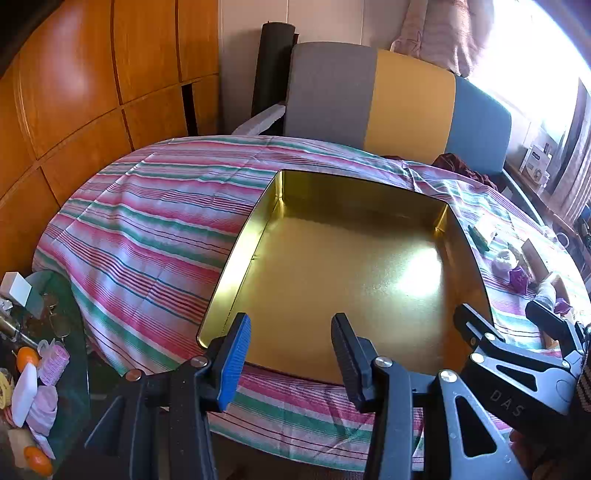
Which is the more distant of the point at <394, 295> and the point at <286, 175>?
The point at <286, 175>.
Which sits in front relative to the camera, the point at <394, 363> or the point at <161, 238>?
The point at <394, 363>.
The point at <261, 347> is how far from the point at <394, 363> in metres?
About 0.156 m.
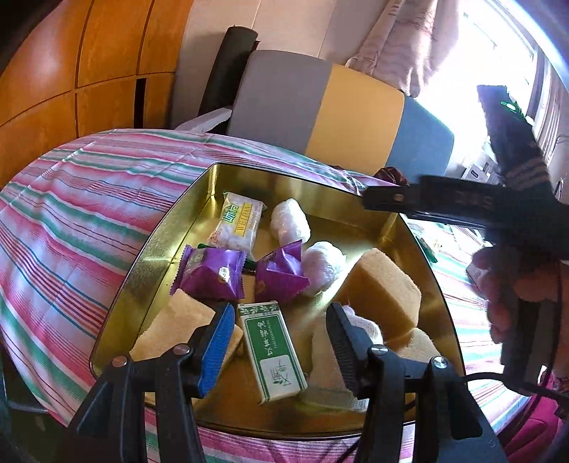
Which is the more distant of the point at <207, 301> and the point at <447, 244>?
The point at <447, 244>.
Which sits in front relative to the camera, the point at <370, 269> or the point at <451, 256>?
The point at <370, 269>.
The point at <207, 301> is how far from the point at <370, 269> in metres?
About 0.139 m.
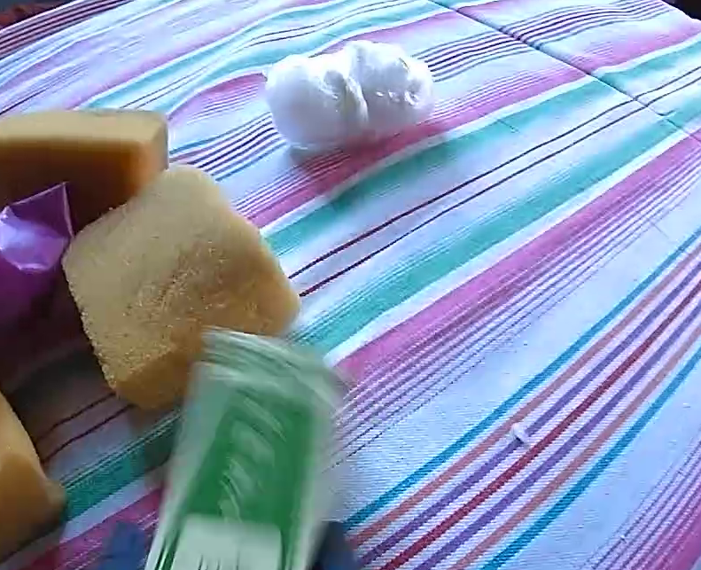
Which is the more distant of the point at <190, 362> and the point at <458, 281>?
The point at <458, 281>.
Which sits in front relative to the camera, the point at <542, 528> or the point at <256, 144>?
The point at <542, 528>.
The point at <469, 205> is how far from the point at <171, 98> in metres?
About 0.175 m.
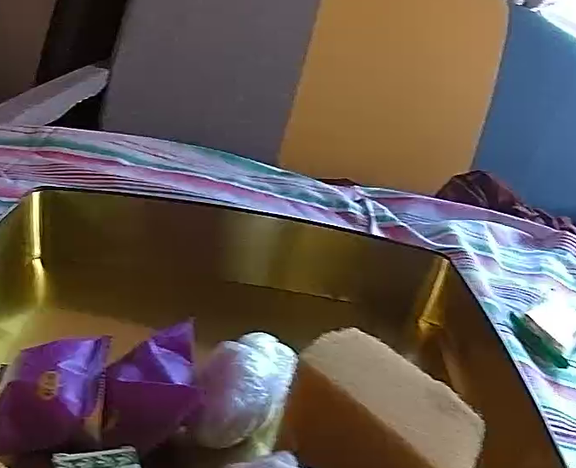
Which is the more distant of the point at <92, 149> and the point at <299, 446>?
The point at <92, 149>.
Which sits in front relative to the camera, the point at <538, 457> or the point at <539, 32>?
The point at <538, 457>.
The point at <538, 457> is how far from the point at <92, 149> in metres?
About 0.478 m.
